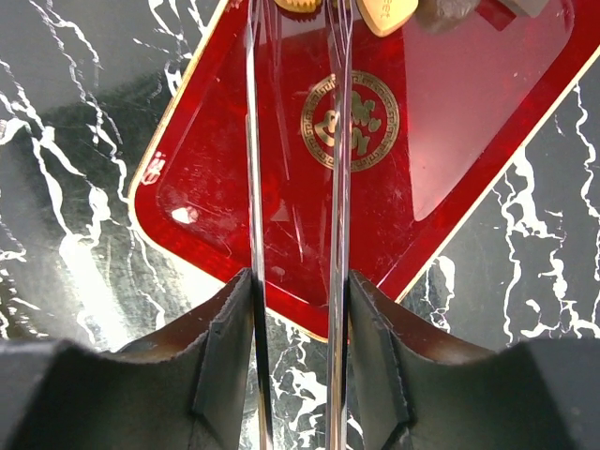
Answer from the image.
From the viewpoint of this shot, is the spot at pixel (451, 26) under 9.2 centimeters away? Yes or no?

No

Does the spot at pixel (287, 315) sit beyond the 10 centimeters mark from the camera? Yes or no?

Yes

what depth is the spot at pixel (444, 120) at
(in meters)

Its depth is about 0.205 meters.

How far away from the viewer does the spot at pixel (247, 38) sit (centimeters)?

Somewhere near 19.2 centimeters.

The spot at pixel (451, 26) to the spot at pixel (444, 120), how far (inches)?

Just about 1.9 inches.

